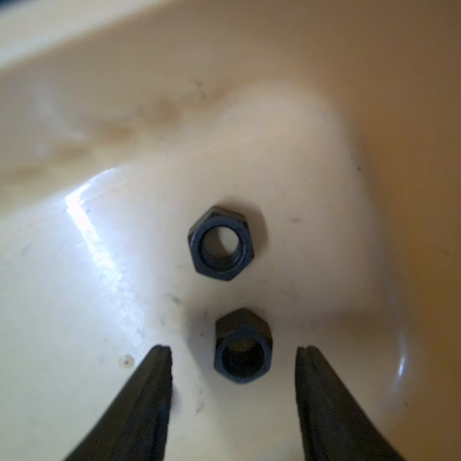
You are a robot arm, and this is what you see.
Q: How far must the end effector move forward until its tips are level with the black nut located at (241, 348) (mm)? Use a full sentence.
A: Moving straight along its axis, the tool tip reaches the level of the black nut located at (241, 348) after 12 millimetres.
